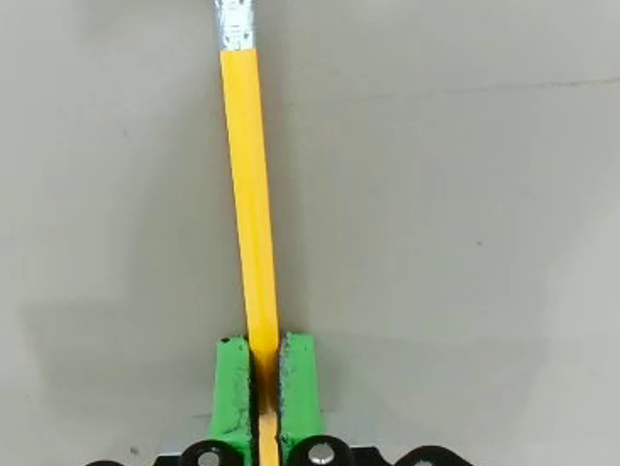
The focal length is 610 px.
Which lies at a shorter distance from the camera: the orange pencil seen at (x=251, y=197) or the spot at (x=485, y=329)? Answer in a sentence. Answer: Weighing the orange pencil seen at (x=251, y=197) against the spot at (x=485, y=329) for camera distance, the nearer is the orange pencil seen at (x=251, y=197).
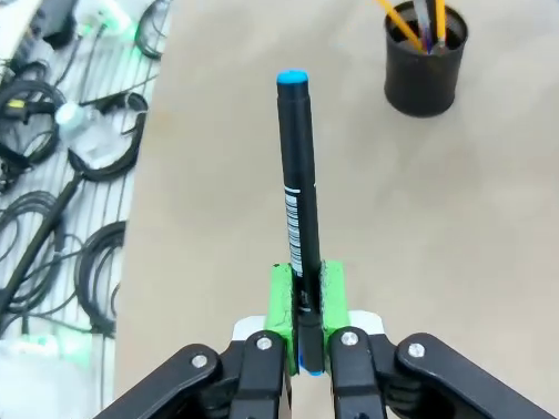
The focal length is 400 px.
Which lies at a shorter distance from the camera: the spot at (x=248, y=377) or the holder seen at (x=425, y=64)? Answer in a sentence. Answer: Weighing the spot at (x=248, y=377) against the holder seen at (x=425, y=64) for camera distance, the nearer is the spot at (x=248, y=377).
